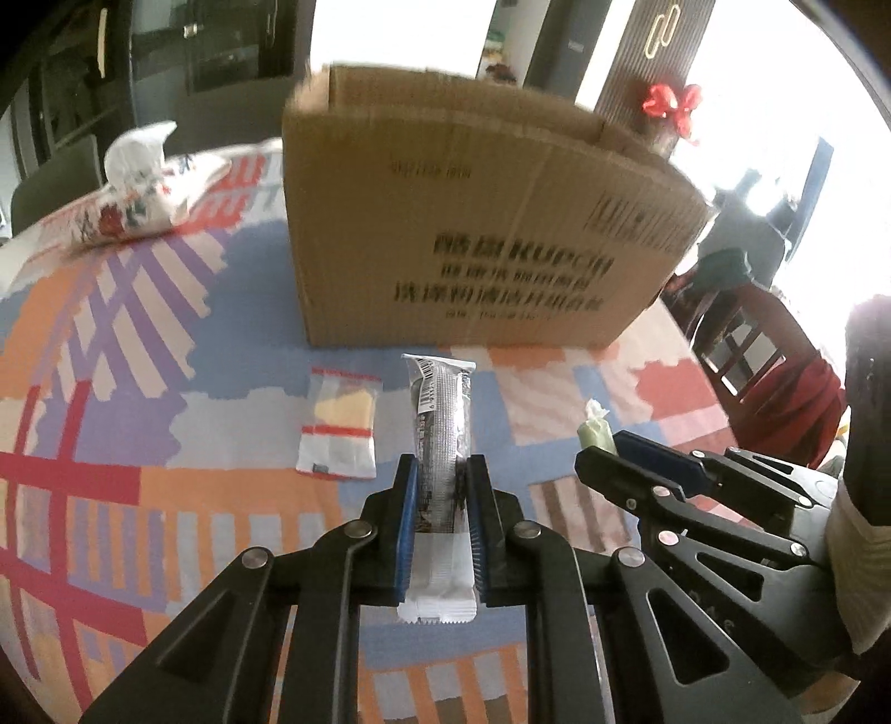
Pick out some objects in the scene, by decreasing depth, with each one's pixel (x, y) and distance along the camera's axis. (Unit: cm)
1. small clear packet: [338, 441]; 17.2 cm
2. brown cardboard box: [422, 208]; 12.9 cm

